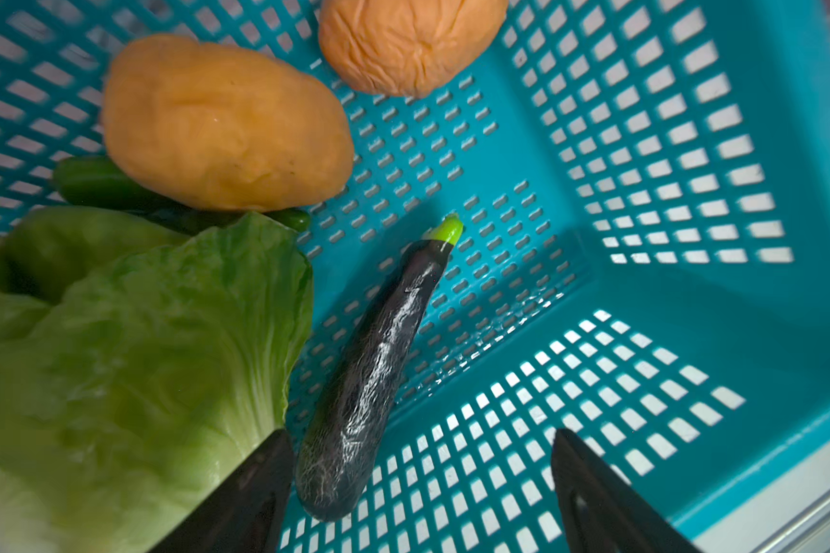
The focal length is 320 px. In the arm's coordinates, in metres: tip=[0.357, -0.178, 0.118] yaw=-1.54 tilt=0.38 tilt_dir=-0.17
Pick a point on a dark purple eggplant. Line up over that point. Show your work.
Dark purple eggplant: pixel (373, 373)
Spot straight below the gripper: (407, 356)
Offset right in the image ≈ -0.018 m
Offset up in the image ≈ -0.006 m
Image right, in the arm's axes = (cos(yaw), sin(yaw)) = (cos(-1.54), sin(-1.54)) = (0.031, -1.000)
Image up, in the arm's axes = (-sin(yaw), cos(yaw)) = (1.000, 0.031)
Move = offset right × image right + offset up × image up = -0.018 × (0.031, -1.000) + (-0.006) × (1.000, 0.031) = (-0.007, 0.018) m
Goal = tip + move = (0.357, -0.178) + (-0.007, 0.018) = (0.350, -0.160) m
Length of the move = √((-0.007)² + 0.018²) = 0.019 m
Lined up before moving (within 0.02 m)? 0.019 < 0.02, so yes
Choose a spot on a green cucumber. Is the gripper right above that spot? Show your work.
Green cucumber: pixel (94, 184)
Spot straight below the gripper: (407, 356)
Offset right in the image ≈ -0.130 m
Offset up in the image ≈ 0.079 m
Image right, in the arm's axes = (cos(yaw), sin(yaw)) = (cos(-1.54), sin(-1.54)) = (0.031, -1.000)
Image up, in the arm's axes = (-sin(yaw), cos(yaw)) = (1.000, 0.031)
Move = offset right × image right + offset up × image up = -0.130 × (0.031, -1.000) + 0.079 × (1.000, 0.031) = (0.075, 0.132) m
Goal = tip + move = (0.357, -0.178) + (0.075, 0.132) = (0.432, -0.046) m
Length of the move = √(0.075² + 0.132²) = 0.152 m
Lined up (within 0.02 m)? 0.152 ≥ 0.02, so no
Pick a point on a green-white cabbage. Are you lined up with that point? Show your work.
Green-white cabbage: pixel (124, 358)
Spot straight below the gripper: (407, 356)
Offset right in the image ≈ -0.089 m
Offset up in the image ≈ 0.025 m
Image right, in the arm's axes = (cos(yaw), sin(yaw)) = (cos(-1.54), sin(-1.54)) = (0.031, -1.000)
Image up, in the arm's axes = (-sin(yaw), cos(yaw)) = (1.000, 0.031)
Move = offset right × image right + offset up × image up = -0.089 × (0.031, -1.000) + 0.025 × (1.000, 0.031) = (0.022, 0.090) m
Goal = tip + move = (0.357, -0.178) + (0.022, 0.090) = (0.379, -0.088) m
Length of the move = √(0.022² + 0.090²) = 0.093 m
Lined up (within 0.02 m)? 0.093 ≥ 0.02, so no
